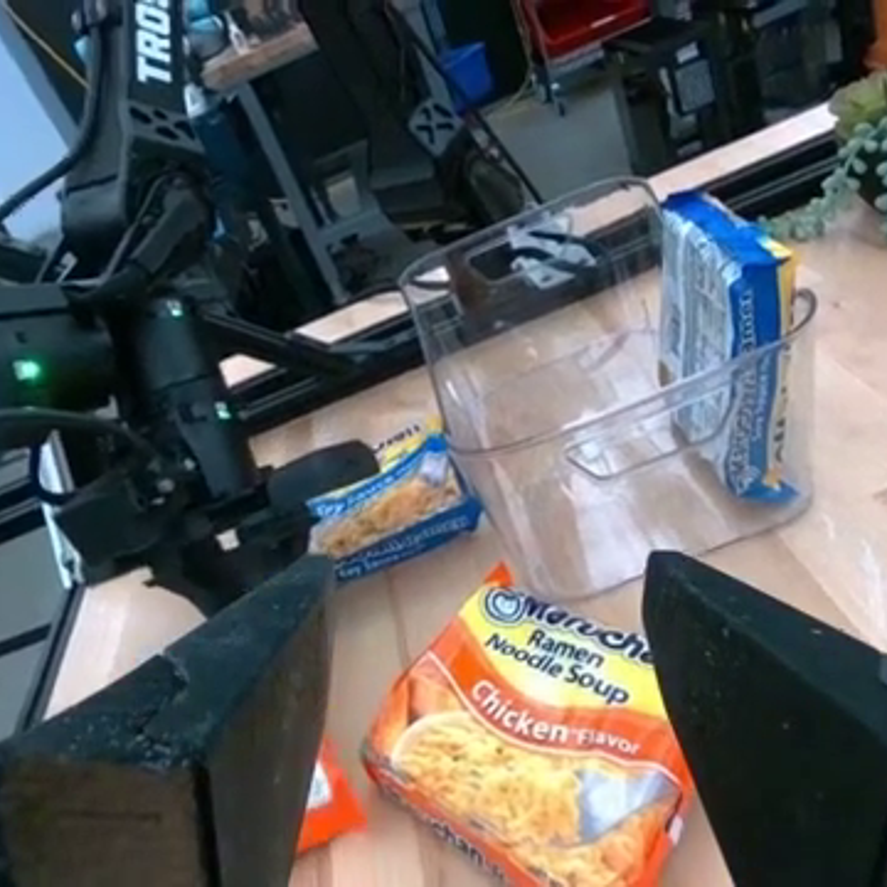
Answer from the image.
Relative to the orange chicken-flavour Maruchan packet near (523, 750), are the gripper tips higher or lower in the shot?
Higher.
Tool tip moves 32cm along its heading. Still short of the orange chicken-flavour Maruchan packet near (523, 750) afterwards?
No.
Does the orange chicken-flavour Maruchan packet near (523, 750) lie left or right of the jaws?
Right.
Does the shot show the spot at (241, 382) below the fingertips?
No.
